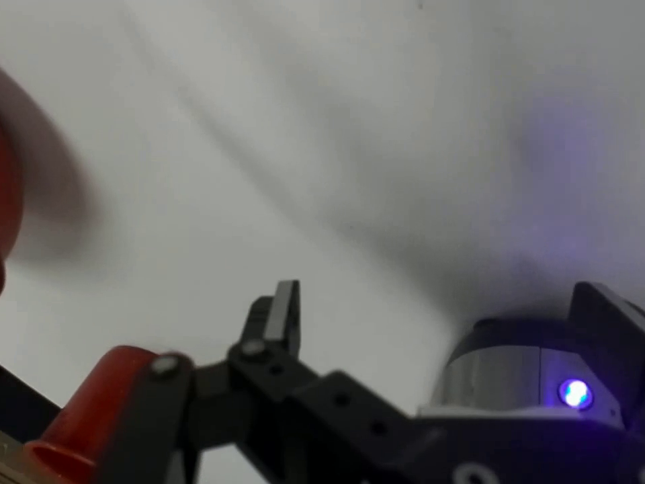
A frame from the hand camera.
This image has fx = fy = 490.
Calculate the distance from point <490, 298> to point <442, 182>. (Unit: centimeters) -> 6.3 centimeters
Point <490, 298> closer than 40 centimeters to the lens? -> Yep
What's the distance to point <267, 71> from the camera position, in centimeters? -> 17.5 centimeters
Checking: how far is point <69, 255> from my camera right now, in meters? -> 0.307 meters
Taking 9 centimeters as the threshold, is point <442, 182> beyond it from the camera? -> Yep
